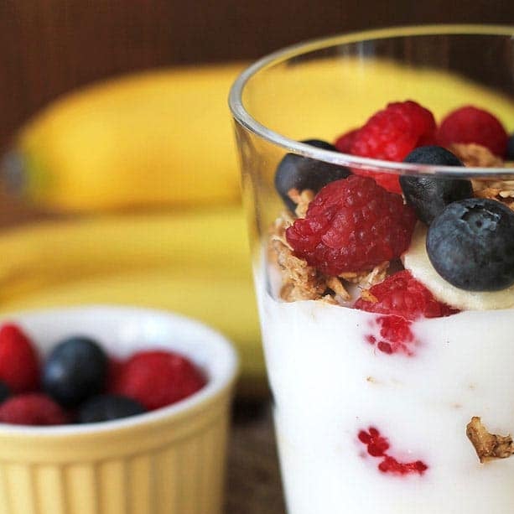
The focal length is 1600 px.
Prompt: Which is closest to the camera between the raspberry near x=351, y=227 and the yellow banana near x=198, y=137?
Response: the raspberry

Prompt: How wide should I open the fingers to get around the raspberry near x=351, y=227 in centimetres?
Response: around 1.5cm

Prompt: how wide would u say the yellow banana near x=198, y=137 is
(Unit: centimetres)
Response: around 3.7cm

Prompt: I'm curious how long the raspberry near x=351, y=227 is. (Unit: centimetres)
Response: around 2.1cm

